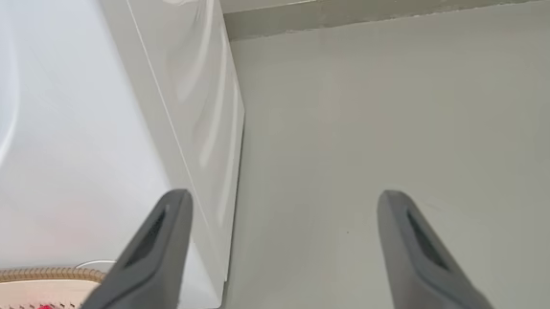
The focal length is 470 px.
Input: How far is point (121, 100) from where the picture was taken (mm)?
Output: 380 mm
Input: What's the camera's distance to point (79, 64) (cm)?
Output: 35.8 cm
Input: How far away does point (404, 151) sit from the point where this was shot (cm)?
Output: 79.1 cm
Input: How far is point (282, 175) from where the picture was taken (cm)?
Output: 79.2 cm
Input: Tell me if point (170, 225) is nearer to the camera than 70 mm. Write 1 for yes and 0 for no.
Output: 0
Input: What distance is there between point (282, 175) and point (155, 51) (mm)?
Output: 399 mm
